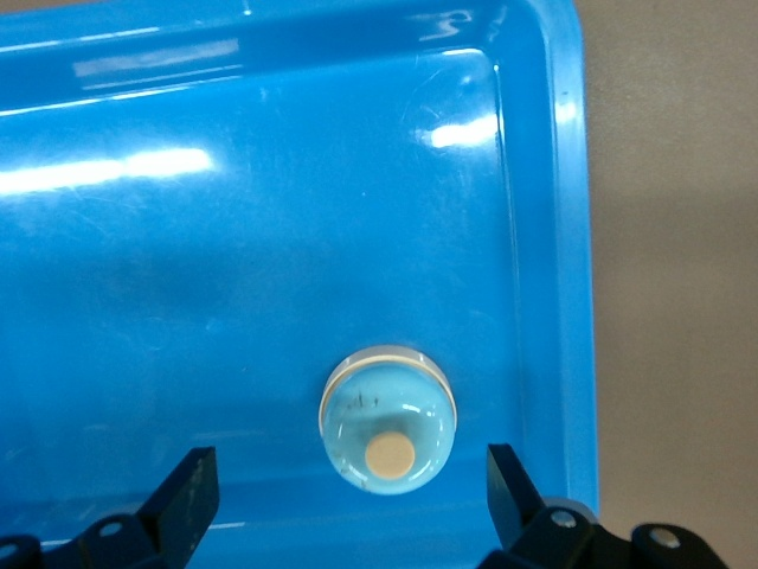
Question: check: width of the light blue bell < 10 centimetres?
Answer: Yes.

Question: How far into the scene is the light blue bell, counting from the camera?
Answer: 18.8 centimetres.

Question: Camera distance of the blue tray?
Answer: 21.0 centimetres.

